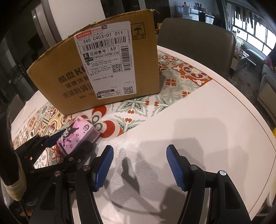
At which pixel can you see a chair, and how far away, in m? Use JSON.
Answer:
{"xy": [194, 43], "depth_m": 0.276}

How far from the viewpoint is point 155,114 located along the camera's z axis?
6.84 inches

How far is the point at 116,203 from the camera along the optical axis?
10.6 centimetres

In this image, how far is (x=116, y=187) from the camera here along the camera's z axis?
0.393 ft

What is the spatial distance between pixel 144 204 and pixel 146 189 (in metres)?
0.022

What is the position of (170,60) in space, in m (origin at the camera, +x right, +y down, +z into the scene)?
(0.090, -0.172, 0.270)

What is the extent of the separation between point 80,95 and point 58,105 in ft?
0.221

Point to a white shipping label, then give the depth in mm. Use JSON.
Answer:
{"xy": [105, 60], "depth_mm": 126}

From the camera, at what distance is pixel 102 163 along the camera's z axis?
3.19 inches

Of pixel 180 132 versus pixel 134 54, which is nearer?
pixel 134 54

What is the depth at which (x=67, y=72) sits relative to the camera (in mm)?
125

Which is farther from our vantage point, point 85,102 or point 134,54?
point 85,102

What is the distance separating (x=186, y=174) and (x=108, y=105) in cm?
18.3

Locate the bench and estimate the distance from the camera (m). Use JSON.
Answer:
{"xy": [198, 129], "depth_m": 0.146}

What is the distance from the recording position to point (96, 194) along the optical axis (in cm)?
11.5

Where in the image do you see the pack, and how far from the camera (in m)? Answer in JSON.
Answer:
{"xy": [77, 135], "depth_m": 0.136}

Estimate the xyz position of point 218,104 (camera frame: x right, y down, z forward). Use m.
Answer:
(0.154, -0.028, 0.164)

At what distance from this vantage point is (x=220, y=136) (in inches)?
5.16

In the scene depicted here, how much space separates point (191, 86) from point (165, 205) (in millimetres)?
216

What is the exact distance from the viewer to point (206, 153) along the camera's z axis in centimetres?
12.4

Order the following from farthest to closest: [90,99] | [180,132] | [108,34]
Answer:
[90,99] → [180,132] → [108,34]
